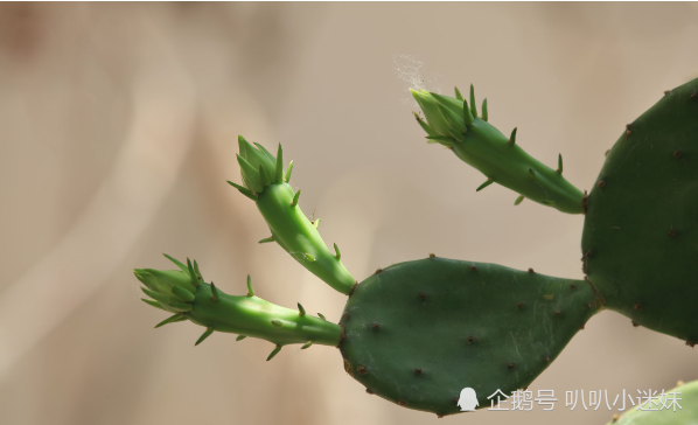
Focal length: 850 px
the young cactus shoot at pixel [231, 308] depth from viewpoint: 31.0 cm
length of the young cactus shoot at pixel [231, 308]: 7.8 cm
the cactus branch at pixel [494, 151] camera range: 33.4 cm
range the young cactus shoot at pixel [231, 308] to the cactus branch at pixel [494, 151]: 11.8 cm
